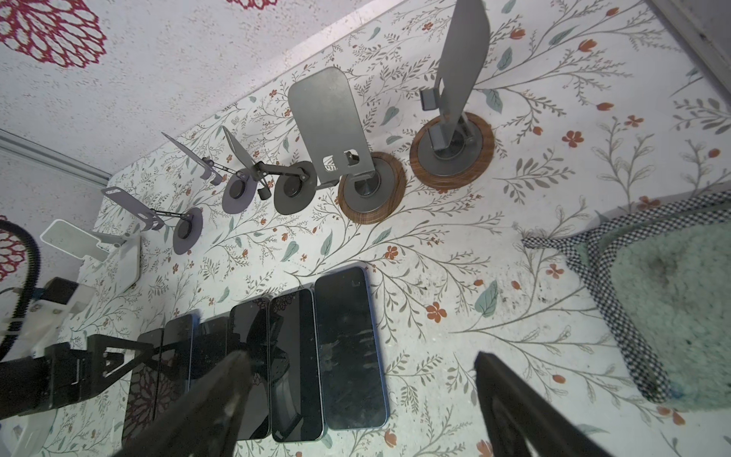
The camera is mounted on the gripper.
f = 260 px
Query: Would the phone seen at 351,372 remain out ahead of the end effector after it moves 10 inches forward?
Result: No
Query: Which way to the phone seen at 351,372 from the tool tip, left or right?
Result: The phone seen at 351,372 is positioned to the gripper's left.
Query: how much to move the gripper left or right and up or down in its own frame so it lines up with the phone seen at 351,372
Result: The in-plane displacement from the gripper axis to the phone seen at 351,372 amounts to 0.5 inches left and 6.4 inches down.
